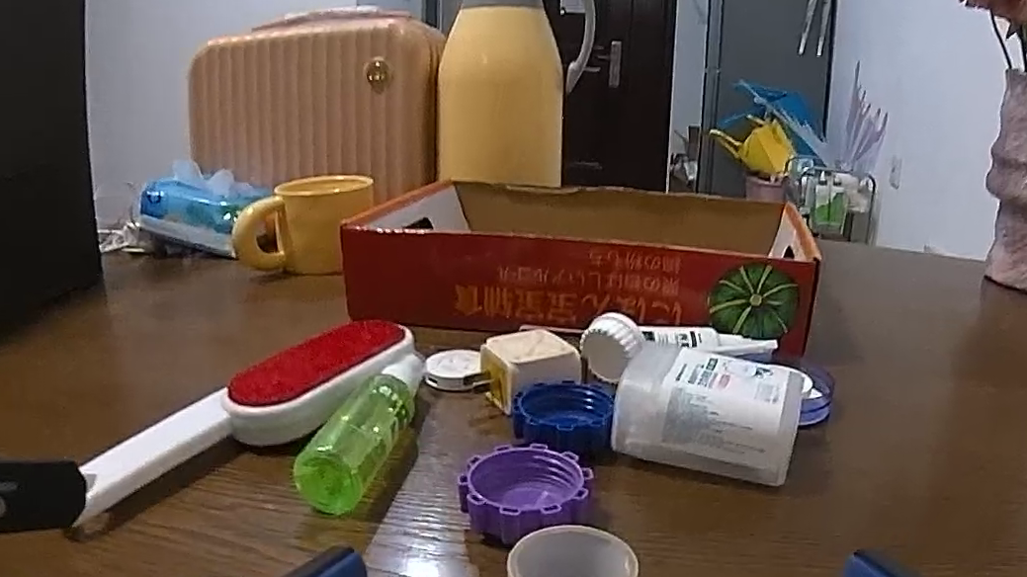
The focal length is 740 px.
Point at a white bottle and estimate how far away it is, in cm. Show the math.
Position in the image: (696, 410)
Opposite edges: (616, 393), (797, 430)
Size in pixels = sqrt((797 - 616)**2 + (430 - 393)**2) = 185 px
True size ~ 8.3 cm
Depth = focal length * true size / size in pixels = 740 * 8.3 / 185 = 33.2 cm
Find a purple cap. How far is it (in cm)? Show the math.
Position in the image: (520, 486)
Opposite edges: (462, 508), (591, 471)
Size in pixels = sqrt((591 - 462)**2 + (508 - 471)**2) = 134 px
True size ~ 5.6 cm
Depth = focal length * true size / size in pixels = 740 * 5.6 / 134 = 30.9 cm
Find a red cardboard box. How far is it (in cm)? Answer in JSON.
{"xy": [487, 259], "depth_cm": 48.0}
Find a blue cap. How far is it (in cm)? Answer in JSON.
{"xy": [581, 419], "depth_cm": 37.7}
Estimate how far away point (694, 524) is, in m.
0.311
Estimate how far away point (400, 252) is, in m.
0.488
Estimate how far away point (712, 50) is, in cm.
304.7
